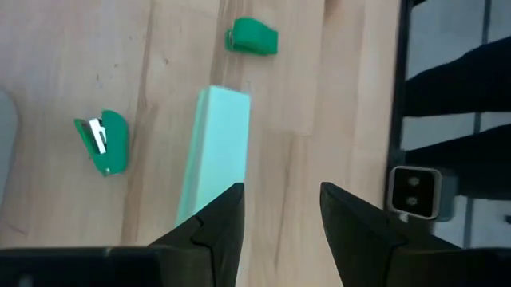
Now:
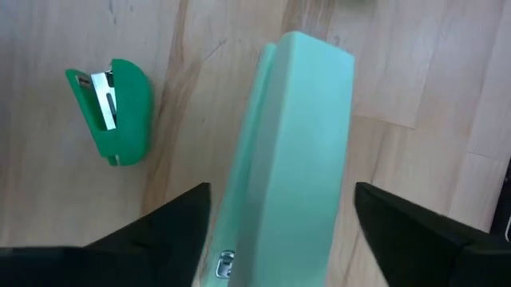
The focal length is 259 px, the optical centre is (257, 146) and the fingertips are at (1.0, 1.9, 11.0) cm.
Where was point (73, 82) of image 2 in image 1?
[77, 125]
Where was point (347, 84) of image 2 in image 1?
[245, 117]
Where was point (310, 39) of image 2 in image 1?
[221, 91]
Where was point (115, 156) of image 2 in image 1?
[106, 169]
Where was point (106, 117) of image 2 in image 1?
[99, 146]
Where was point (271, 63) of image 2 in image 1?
[202, 105]
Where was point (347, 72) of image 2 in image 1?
[245, 109]
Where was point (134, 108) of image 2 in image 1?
[117, 139]
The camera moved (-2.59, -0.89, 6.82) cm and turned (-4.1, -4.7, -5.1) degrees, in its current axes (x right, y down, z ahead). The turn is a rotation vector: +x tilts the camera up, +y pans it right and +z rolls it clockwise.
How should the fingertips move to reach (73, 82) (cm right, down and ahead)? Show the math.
Match in image 1: (77, 125)
Lens distortion: small
Corrected for the turn = (77, 125) rotated by (4.1, 4.7, 5.1) degrees = (108, 93)
Parallax in x = 108 - 73 = 35 px
Pixels from centre = 108 - 257 = -149 px
Depth = (focal length · move right - pixels from centre · move ahead) / parallax = (259 · (-2.59) - (-149) · 6.82) / 35 = (-670.81 - (-1016.18)) / 35 = 345.37 / 35 = 9.9 cm
Right of the camera = (x - centre x) · depth / focal length = (73 - 257) · 9.9 / 259 = -7.0 cm
Down from the camera = (y - centre y) · depth / focal length = (82 - 146) · 9.9 / 259 = -2.4 cm
Offset = (right, down, depth) - fingertips = (-7.0, -2.4, 9.9) - (1.0, 1.9, 11.0) = (-8.0, -4.3, -1.1) cm
Would closing now pinch that exact spot? no
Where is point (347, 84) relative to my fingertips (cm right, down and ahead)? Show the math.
Match in image 1: (245, 117)
Lens distortion: small
Corrected for the turn = (245, 117) rotated by (4.1, 4.7, 5.1) degrees = (270, 98)
Parallax in x = 270 - 347 = -77 px
Pixels from centre = 270 - 257 = 13 px
Depth = (focal length · move right - pixels from centre · move ahead) / parallax = (259 · (-2.59) - 13 · 6.82) / (-77) = (-670.81 - 88.66) / (-77) = -759.47 / (-77) = 9.9 cm
Right of the camera = (x - centre x) · depth / focal length = (347 - 257) · 9.9 / 259 = 3.4 cm
Down from the camera = (y - centre y) · depth / focal length = (84 - 146) · 9.9 / 259 = -2.4 cm
Offset = (right, down, depth) - fingertips = (3.4, -2.4, 9.9) - (1.0, 1.9, 11.0) = (2.4, -4.3, -1.1) cm
Would closing now pinch that exact spot? no
